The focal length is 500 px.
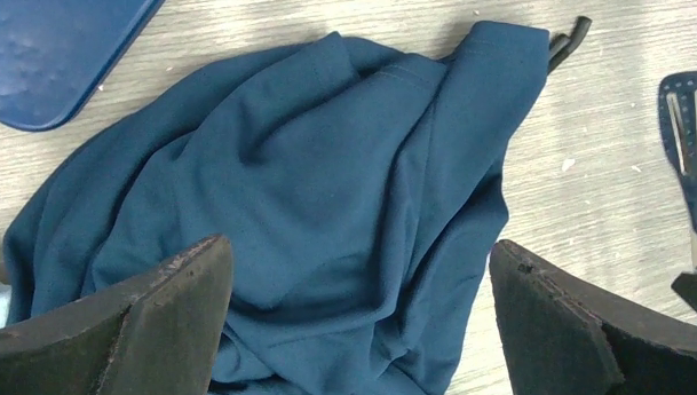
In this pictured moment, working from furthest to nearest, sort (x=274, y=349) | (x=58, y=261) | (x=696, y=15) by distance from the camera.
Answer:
(x=696, y=15)
(x=274, y=349)
(x=58, y=261)

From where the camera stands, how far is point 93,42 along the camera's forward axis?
25.0 centimetres

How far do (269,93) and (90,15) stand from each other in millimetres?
95

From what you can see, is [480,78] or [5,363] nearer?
[5,363]

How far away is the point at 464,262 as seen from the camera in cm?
32.0

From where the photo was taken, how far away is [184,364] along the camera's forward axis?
113 millimetres

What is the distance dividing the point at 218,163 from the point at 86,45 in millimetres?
93

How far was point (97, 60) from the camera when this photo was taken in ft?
0.830

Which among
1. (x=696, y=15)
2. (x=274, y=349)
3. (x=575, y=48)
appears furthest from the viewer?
(x=696, y=15)

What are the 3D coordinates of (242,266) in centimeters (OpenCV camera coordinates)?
(-5.4, 3.5, 25.7)

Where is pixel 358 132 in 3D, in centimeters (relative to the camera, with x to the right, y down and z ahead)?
(0.6, -3.5, 26.6)

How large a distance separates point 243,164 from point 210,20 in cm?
9.1

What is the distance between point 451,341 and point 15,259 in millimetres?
271

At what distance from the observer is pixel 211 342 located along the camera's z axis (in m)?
0.131

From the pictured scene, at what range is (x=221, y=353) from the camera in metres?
0.278

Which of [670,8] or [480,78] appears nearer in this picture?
[480,78]

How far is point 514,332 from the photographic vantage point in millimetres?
123

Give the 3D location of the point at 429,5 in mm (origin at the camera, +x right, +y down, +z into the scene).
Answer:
(50, -118, 299)

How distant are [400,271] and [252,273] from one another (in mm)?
81

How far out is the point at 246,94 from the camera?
9.85 inches

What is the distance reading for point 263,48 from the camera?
11.06 inches
